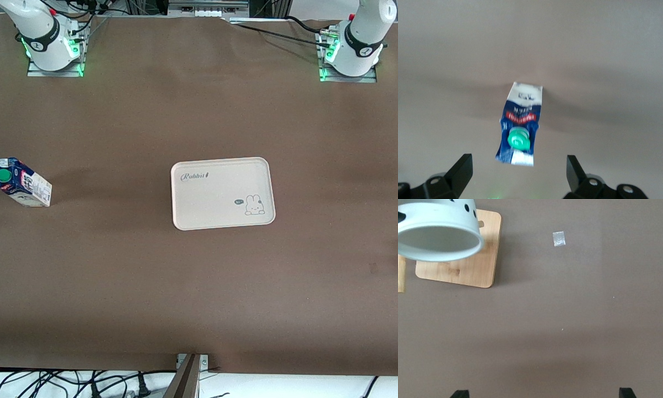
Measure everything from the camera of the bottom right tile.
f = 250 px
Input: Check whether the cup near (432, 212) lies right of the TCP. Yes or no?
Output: No
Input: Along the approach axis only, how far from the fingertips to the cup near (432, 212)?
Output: 3.7 in
